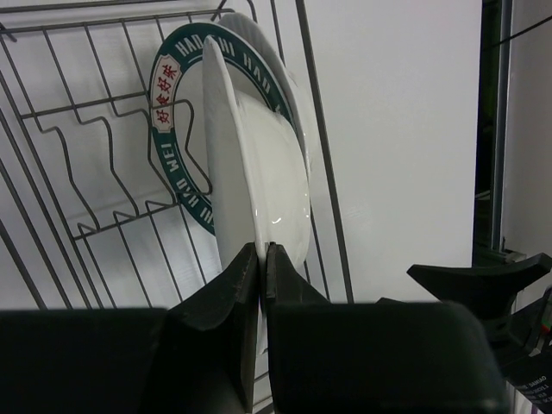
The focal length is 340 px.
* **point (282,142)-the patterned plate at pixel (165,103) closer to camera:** point (282,142)
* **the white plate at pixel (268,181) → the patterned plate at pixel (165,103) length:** 21 centimeters
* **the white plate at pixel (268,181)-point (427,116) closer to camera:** the white plate at pixel (268,181)
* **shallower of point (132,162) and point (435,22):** point (132,162)
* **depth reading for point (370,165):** 49 centimeters
